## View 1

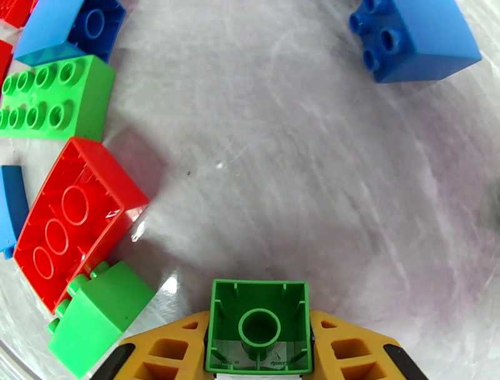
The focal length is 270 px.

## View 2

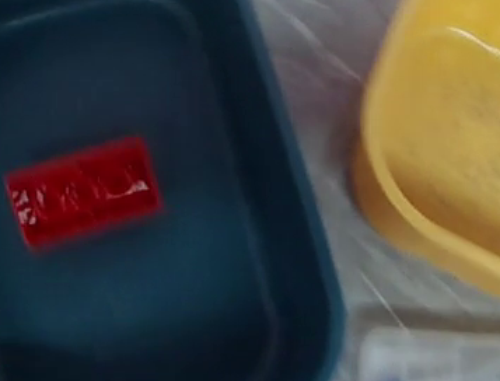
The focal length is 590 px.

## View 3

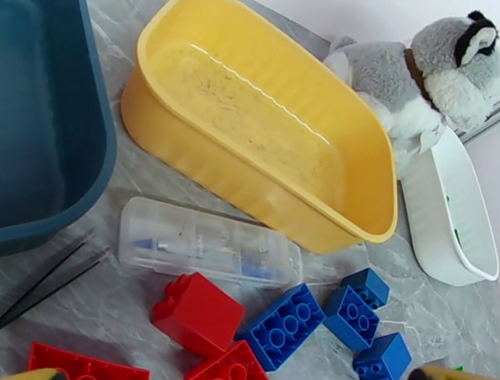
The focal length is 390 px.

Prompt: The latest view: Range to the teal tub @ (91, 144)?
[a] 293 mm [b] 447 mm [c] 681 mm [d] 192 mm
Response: d

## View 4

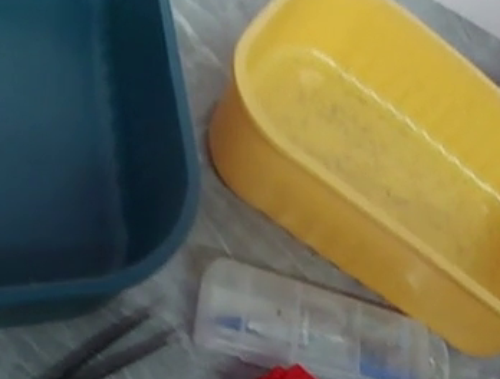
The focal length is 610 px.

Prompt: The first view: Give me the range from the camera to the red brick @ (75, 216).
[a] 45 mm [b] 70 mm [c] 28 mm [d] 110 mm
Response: b

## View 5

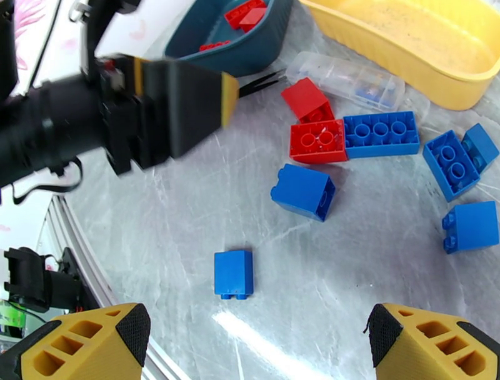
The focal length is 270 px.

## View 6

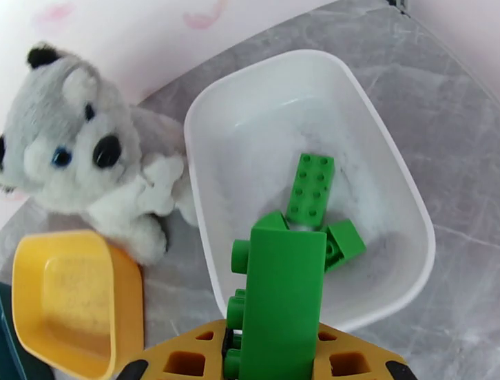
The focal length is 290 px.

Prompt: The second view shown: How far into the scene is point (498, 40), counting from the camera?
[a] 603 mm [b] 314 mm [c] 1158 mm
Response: b

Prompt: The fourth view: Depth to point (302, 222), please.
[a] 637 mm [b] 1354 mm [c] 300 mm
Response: c

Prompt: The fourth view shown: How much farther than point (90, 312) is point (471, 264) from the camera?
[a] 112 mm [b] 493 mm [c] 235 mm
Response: a

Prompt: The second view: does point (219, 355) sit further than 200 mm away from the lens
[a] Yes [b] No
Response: a

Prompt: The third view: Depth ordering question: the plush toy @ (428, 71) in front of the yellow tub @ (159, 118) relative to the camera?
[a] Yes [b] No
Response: b

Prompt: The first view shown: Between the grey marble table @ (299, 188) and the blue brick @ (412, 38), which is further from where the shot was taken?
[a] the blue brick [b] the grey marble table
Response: b

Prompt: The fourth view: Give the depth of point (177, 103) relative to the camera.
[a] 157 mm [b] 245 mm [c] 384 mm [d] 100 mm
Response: b

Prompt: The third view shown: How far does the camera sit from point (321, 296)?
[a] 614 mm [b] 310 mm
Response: b

